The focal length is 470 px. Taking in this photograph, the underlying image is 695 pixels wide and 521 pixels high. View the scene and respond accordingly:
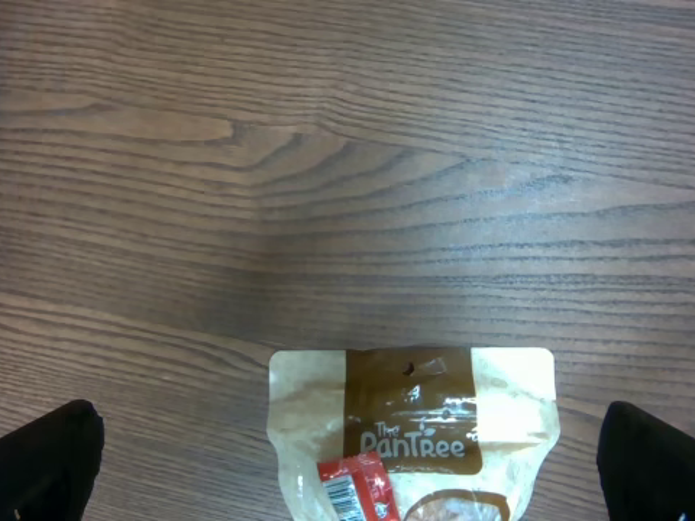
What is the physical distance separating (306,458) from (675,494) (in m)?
0.203

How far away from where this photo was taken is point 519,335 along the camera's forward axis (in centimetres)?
25.6

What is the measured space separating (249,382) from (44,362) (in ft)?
0.428

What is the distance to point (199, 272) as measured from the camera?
27.2 cm

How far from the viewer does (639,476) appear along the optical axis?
81mm

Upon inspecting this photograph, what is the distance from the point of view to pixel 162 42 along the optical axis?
0.875 feet

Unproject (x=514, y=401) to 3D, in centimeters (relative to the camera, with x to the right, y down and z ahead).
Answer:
(8.8, 7.4, 24.7)

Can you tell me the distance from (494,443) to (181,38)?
0.914 ft

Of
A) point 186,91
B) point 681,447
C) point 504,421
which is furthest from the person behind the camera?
point 186,91

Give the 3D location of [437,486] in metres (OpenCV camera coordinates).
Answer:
(0.045, 0.114, 0.235)

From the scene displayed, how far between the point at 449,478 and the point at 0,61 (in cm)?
34.7

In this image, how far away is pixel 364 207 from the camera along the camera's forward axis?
260 millimetres

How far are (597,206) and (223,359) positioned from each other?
0.223 meters

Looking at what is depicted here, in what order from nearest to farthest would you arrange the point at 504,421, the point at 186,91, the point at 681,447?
the point at 681,447 < the point at 504,421 < the point at 186,91

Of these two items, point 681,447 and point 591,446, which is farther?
point 591,446

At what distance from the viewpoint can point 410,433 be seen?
24.3 cm

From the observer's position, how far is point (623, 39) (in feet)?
0.794

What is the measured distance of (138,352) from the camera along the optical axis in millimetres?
278

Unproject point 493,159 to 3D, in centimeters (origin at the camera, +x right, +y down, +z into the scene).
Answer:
(7.8, -5.4, 25.2)

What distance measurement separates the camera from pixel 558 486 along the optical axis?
10.17 inches

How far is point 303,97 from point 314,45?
1.14 inches

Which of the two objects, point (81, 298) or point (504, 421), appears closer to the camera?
point (504, 421)

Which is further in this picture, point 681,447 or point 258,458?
point 258,458
